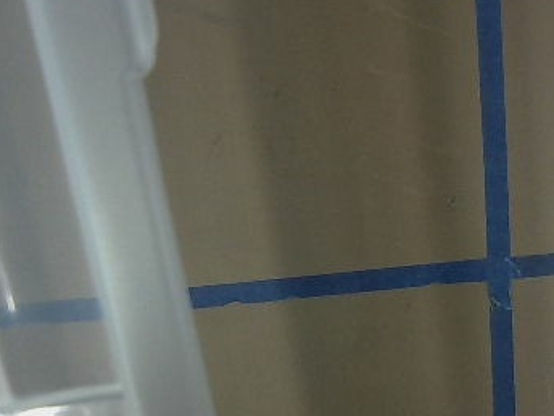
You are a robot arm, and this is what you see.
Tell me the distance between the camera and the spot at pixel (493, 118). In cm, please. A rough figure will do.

30 centimeters.

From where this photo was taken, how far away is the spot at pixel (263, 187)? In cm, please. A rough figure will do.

31 centimeters.

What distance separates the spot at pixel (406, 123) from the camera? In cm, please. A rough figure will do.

31 centimeters.

